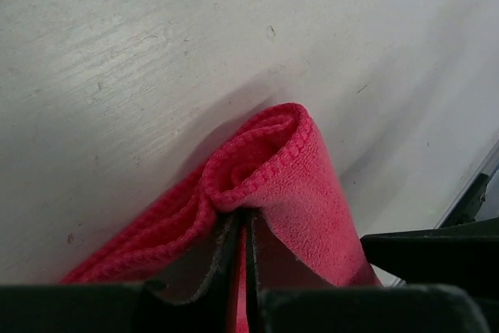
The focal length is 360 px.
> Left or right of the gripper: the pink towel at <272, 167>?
right
